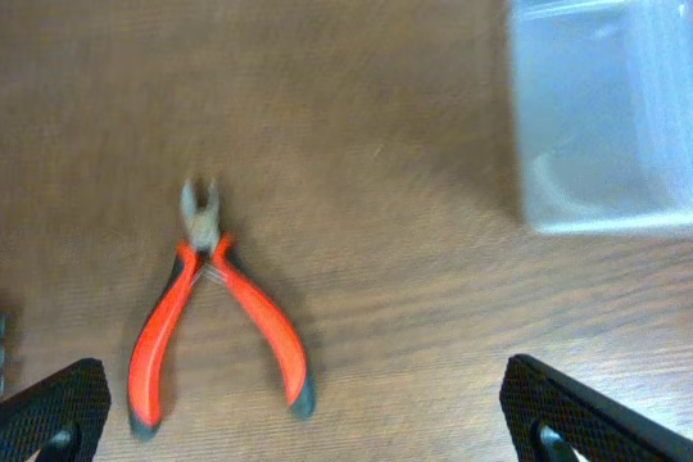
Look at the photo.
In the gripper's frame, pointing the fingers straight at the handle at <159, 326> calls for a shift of 2.4in left and 1.5in down.
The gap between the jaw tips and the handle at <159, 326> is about 3.8in.
